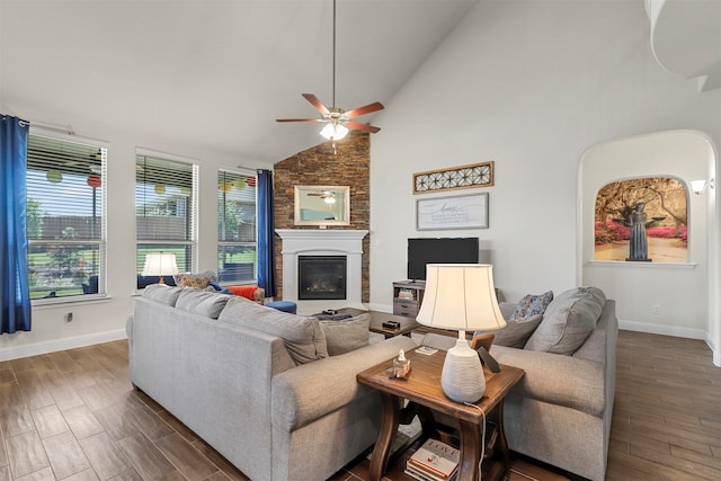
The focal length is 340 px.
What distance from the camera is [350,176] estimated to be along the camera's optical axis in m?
6.29

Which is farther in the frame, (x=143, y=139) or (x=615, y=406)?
(x=143, y=139)

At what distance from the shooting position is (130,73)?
12.2ft

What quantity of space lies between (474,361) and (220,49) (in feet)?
13.6

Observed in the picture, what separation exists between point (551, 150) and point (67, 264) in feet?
20.4

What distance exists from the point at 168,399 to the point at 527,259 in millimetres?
4324

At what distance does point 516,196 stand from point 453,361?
3836mm

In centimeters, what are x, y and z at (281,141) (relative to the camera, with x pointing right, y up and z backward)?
(-135, 168, -577)

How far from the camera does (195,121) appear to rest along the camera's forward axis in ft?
15.5

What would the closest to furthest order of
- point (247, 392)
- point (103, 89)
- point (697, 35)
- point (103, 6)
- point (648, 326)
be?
point (247, 392) < point (697, 35) < point (103, 6) < point (103, 89) < point (648, 326)

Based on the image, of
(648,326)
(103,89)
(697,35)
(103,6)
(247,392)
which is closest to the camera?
(247,392)

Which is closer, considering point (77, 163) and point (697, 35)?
point (697, 35)

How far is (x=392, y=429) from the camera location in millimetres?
1735

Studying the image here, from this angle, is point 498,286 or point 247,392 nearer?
point 247,392

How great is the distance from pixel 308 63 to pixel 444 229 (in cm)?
309

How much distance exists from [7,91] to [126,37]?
1.43 metres

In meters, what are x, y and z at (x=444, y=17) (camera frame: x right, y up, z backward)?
(1.22, 3.24, -4.94)

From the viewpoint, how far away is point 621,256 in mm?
5109

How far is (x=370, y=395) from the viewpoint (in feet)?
6.23

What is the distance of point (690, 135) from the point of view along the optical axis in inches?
181

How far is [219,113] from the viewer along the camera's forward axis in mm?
4727

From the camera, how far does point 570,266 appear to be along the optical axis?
4250mm

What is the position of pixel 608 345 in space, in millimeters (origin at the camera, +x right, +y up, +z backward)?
(1567, -661, -2145)
